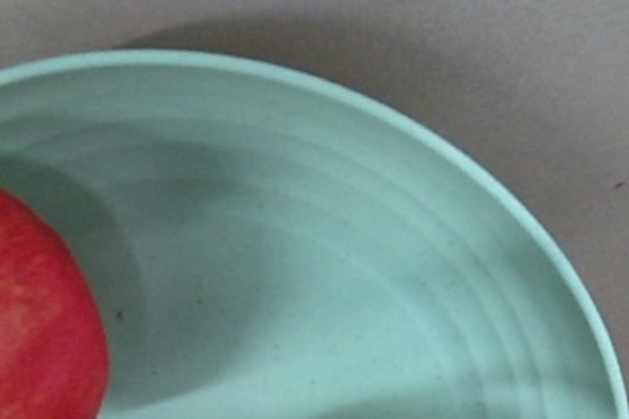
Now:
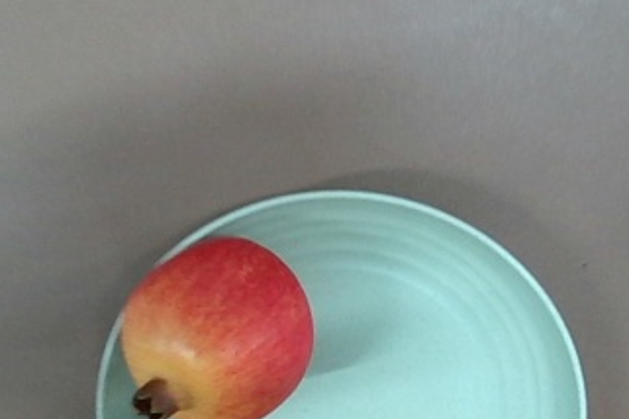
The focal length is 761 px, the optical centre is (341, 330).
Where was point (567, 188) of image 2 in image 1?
[587, 31]
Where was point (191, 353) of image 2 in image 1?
out of view
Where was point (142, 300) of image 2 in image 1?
out of view
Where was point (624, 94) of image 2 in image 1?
out of view
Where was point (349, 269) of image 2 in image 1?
[181, 212]
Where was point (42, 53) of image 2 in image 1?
out of view
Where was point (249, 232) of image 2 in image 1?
out of view
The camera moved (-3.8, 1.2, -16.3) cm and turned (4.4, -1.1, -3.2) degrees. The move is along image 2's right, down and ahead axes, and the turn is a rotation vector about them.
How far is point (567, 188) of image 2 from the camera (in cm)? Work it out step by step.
Same point in image 1: (587, 31)
Lens distortion: small
With the camera's turn undone = (587, 31) rotated by (-4.4, 1.1, 3.2) degrees = (611, 109)
Parallax in y = 109 − 188 = -79 px
Pixels from centre = 109 − 330 = -221 px
Depth = (focal length × move down − pixels from centre × move ahead) / parallax = (761 × 1.2 − (-221) × (-16.3)) / (-79) = (913.2 − 3602.3) / (-79) = -2689.1 / (-79) = 34.0 cm
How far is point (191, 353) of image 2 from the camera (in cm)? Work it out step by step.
Same point in image 1: out of view, so can't triangulate
Estimated depth ≈ 28.6 cm
